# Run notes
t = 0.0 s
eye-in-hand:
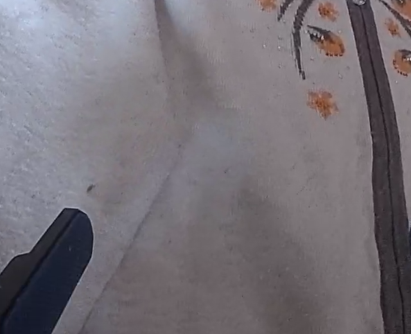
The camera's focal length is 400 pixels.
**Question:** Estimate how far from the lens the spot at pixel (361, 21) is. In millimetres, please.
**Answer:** 232 mm

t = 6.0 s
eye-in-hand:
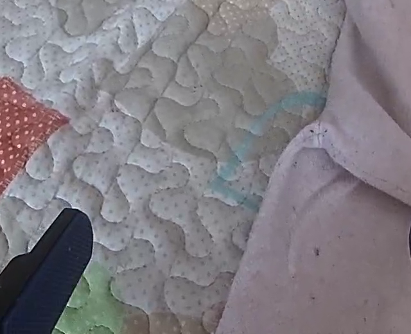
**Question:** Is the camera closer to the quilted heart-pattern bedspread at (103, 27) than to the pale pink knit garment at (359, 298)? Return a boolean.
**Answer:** false

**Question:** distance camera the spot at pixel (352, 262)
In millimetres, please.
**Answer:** 202 mm

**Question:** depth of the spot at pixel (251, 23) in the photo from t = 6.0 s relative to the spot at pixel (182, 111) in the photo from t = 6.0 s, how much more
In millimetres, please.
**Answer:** 37 mm

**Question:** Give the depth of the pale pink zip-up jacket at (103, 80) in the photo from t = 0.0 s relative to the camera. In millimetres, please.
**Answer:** 176 mm

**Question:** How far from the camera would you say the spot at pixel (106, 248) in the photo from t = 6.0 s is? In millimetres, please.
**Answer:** 185 mm

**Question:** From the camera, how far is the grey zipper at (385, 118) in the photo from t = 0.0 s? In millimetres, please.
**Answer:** 205 mm

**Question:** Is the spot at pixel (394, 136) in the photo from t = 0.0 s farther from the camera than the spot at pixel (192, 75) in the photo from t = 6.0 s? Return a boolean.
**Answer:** false

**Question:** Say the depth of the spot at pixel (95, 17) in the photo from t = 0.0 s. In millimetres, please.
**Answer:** 185 mm

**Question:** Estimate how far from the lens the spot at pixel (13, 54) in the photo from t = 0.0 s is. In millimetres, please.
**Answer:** 167 mm

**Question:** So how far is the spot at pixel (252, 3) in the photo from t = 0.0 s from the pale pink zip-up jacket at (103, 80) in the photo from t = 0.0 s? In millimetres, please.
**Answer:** 100 mm

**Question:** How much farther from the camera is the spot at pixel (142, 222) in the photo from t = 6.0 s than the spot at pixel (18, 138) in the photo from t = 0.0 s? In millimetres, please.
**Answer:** 39 mm

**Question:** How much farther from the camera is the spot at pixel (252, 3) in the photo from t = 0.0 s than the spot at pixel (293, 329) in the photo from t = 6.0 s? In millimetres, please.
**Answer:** 31 mm

